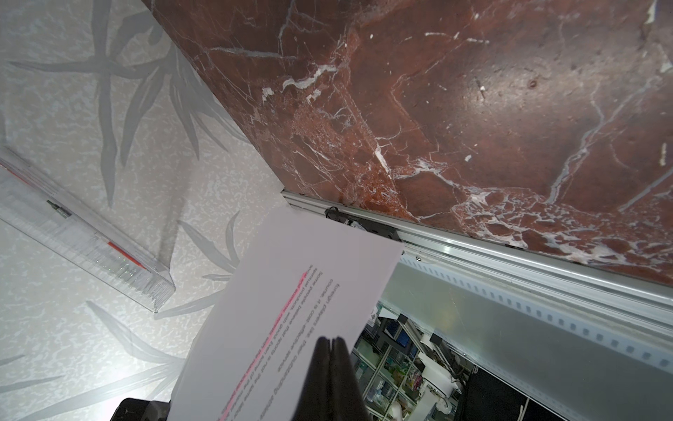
Give me the range from the camera to the surface at (526, 86). [millimeters] Leave out the unit. -> 159
How far away does the surface at (486, 253) sit from the point where this was shot? [millimeters] Leave out the unit. -> 312
Report the point-to-point distance between the surface at (526, 86) and the surface at (486, 253). [millimeters] Leave out the unit. -> 215
Distance from the surface at (395, 220) to the surface at (470, 340)? [millimeters] Leave out the unit. -> 393
Which one is more in the foreground, the surface at (470, 340) or the surface at (395, 220)? -> surface at (395, 220)
